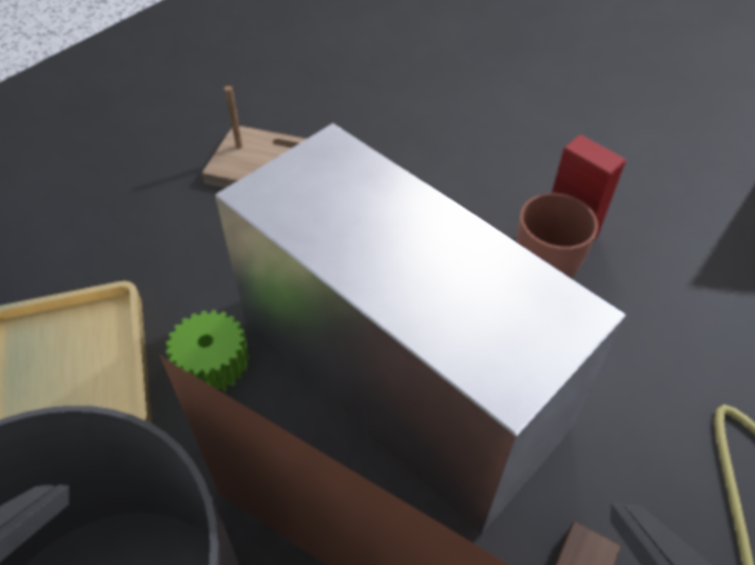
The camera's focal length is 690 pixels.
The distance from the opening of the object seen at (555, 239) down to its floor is 4.3 centimeters.
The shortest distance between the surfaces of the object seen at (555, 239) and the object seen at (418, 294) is 6.0 centimeters.
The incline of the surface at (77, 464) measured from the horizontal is 89 deg.
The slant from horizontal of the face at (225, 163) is 0 deg.
